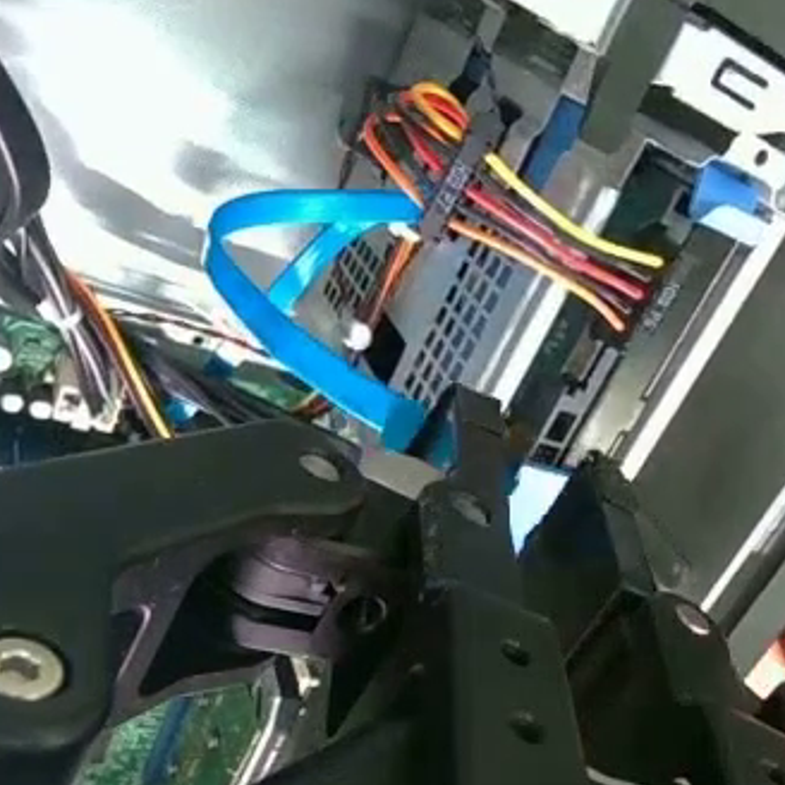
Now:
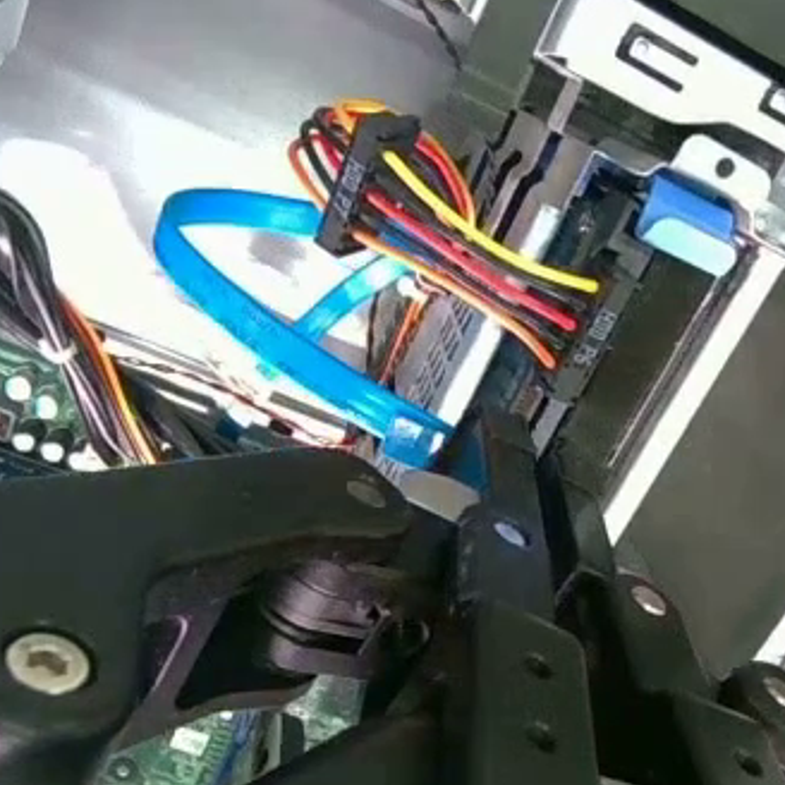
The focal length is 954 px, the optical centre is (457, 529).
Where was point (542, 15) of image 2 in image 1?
[658, 54]
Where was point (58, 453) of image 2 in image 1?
[18, 403]
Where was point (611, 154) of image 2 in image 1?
[664, 144]
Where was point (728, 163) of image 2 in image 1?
[764, 154]
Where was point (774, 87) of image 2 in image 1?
out of view
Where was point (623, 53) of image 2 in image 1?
[715, 81]
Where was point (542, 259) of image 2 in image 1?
[602, 234]
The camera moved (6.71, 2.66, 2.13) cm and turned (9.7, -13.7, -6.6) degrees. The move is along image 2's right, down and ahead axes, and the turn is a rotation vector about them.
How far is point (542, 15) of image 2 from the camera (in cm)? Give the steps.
Match in image 1: (658, 54)
Lens distortion: small
Corrected for the turn = (658, 54) rotated by (-9.7, 13.7, 6.6) degrees = (938, 249)
Parallax in x = 938 - 542 = 396 px
Pixels from centre = 938 - 457 = 481 px
Depth = (focal length × move right - pixels from centre × move ahead) / parallax = (954 × 6.71 - 481 × 2.13) / 396 = (6401.34 - 1024.53) / 396 = 5376.81 / 396 = 13.6 cm
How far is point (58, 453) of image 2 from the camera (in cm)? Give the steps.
Match in image 1: (18, 403)
Lens distortion: small
Corrected for the turn = (18, 403) rotated by (-9.7, 13.7, 6.6) degrees = (281, 536)
Parallax in x = 281 - 58 = 223 px
Pixels from centre = 281 - 457 = -176 px
Depth = (focal length × move right - pixels from centre × move ahead) / parallax = (954 × 6.71 - (-176) × 2.13) / 223 = (6401.34 - (-374.88)) / 223 = 6776.22 / 223 = 30.4 cm
